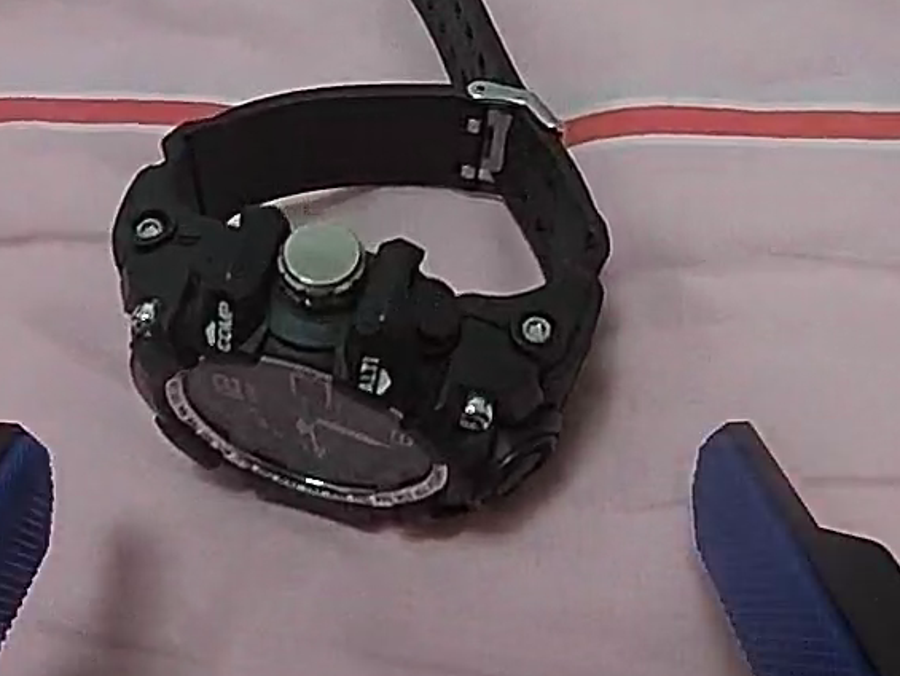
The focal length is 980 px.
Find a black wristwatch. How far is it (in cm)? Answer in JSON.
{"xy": [370, 332], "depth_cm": 10.6}
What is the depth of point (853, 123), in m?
0.150
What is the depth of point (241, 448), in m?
0.133
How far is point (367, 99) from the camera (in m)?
0.150
